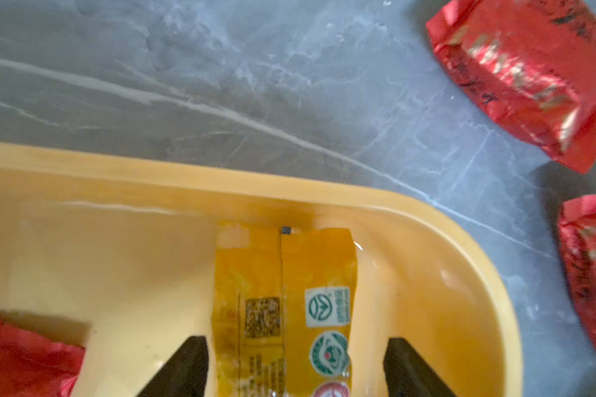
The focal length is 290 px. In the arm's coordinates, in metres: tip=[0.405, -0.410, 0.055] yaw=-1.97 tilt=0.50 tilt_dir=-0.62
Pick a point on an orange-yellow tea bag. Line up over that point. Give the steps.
Orange-yellow tea bag: at (285, 277)
Spot straight below the gripper: (290, 350)
Gap right in the image ≈ -0.002 m
Gap up in the image ≈ 0.022 m
Image right, in the arm's axes = (cos(yaw), sin(yaw)) = (cos(-1.97), sin(-1.97)) = (-0.389, -0.921)
Image up, in the arm's axes = (-sin(yaw), cos(yaw)) = (0.921, -0.389)
Move = gap right × image right + gap up × image up = -0.002 × (-0.389, -0.921) + 0.022 × (0.921, -0.389) = (0.021, -0.007) m
Goal = tip + move = (0.405, -0.410) + (0.021, -0.007) = (0.426, -0.417) m
Distance to move = √(0.021² + (-0.007)²) = 0.022 m
Lined up before the move (within 0.02 m)? 0.022 ≥ 0.02, so no
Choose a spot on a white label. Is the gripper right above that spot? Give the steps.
White label: at (327, 303)
Spot straight below the gripper: (290, 350)
Gap right in the image ≈ 0.014 m
Gap up in the image ≈ 0.013 m
Image right, in the arm's axes = (cos(yaw), sin(yaw)) = (cos(-1.97), sin(-1.97)) = (-0.389, -0.921)
Image up, in the arm's axes = (-sin(yaw), cos(yaw)) = (0.921, -0.389)
Move = gap right × image right + gap up × image up = 0.014 × (-0.389, -0.921) + 0.013 × (0.921, -0.389) = (0.007, -0.018) m
Goal = tip + move = (0.405, -0.410) + (0.007, -0.018) = (0.412, -0.428) m
Distance to move = √(0.007² + (-0.018)²) = 0.019 m
Lined up (within 0.02 m)? 0.019 < 0.02, so yes
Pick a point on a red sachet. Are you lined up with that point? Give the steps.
Red sachet: at (532, 55)
Spot straight below the gripper: (290, 350)
Gap right in the image ≈ 0.108 m
Gap up in the image ≈ 0.106 m
Image right, in the arm's axes = (cos(yaw), sin(yaw)) = (cos(-1.97), sin(-1.97)) = (-0.389, -0.921)
Image up, in the arm's axes = (-sin(yaw), cos(yaw)) = (0.921, -0.389)
Move = gap right × image right + gap up × image up = 0.108 × (-0.389, -0.921) + 0.106 × (0.921, -0.389) = (0.056, -0.141) m
Goal = tip + move = (0.405, -0.410) + (0.056, -0.141) = (0.461, -0.551) m
Distance to move = √(0.056² + (-0.141)²) = 0.152 m
Lined up (within 0.02 m)? 0.152 ≥ 0.02, so no
